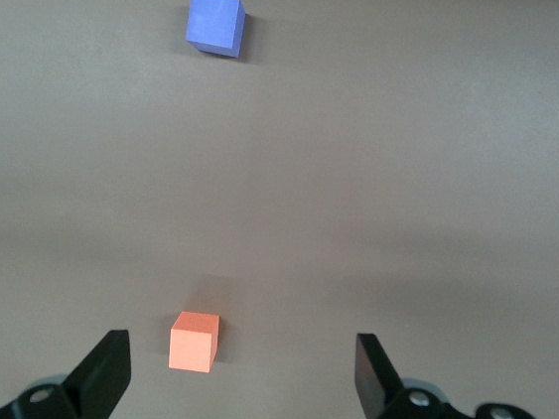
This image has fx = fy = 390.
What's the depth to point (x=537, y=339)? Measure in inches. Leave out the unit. 23.9
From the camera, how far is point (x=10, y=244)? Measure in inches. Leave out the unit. 23.4
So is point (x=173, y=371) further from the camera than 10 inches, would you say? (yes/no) yes
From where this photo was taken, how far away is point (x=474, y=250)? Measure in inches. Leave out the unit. 22.8
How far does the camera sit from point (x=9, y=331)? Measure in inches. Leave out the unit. 24.6
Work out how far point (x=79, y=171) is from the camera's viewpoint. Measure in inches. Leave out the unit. 22.3
